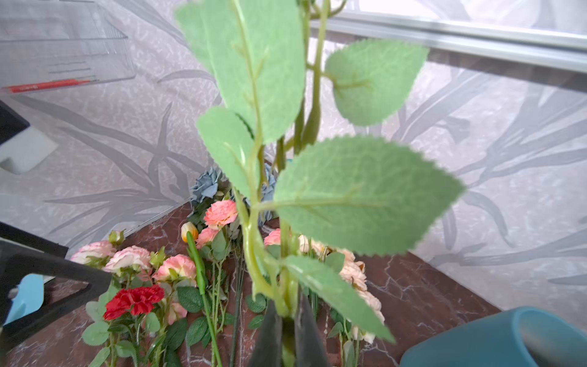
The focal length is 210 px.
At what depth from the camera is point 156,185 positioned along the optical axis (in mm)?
556

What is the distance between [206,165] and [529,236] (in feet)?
2.408

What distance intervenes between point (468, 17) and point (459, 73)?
2.62 inches

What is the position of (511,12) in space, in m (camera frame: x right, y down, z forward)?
(0.284, -0.204, 0.261)

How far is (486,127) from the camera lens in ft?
1.062

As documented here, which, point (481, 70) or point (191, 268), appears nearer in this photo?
point (481, 70)

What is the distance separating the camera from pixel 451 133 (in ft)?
1.171

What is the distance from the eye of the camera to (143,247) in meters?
0.464

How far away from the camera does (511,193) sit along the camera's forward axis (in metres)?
0.338

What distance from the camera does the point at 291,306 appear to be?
0.080 meters

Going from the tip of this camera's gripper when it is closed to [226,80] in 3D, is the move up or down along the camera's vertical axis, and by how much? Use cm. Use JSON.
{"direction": "up", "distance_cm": 8.1}

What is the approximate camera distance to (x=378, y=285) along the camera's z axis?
424 mm

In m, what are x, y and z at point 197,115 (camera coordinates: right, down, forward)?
(-0.240, -0.175, 0.553)

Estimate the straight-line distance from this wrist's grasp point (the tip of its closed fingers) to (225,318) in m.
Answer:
0.337

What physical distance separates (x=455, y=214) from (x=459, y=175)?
80 millimetres

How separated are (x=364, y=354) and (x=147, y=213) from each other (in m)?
0.593

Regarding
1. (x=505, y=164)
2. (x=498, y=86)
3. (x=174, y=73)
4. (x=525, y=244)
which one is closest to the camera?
(x=498, y=86)

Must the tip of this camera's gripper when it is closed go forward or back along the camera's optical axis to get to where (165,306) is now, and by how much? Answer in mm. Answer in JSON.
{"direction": "forward", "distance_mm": 237}

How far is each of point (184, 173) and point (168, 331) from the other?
37.9 cm

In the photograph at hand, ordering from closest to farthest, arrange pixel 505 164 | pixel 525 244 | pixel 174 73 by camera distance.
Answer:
pixel 505 164
pixel 525 244
pixel 174 73

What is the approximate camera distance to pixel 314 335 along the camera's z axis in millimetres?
69

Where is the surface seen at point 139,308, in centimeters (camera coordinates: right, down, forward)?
(-21.1, 16.5, 29.6)

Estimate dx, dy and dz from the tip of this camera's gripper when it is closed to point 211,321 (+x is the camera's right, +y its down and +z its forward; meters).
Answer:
(-0.127, 0.161, 0.249)

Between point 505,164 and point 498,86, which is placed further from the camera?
point 505,164

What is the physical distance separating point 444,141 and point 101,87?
2.127 ft

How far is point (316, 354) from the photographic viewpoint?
2.43 inches

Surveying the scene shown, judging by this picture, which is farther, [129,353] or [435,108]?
[435,108]
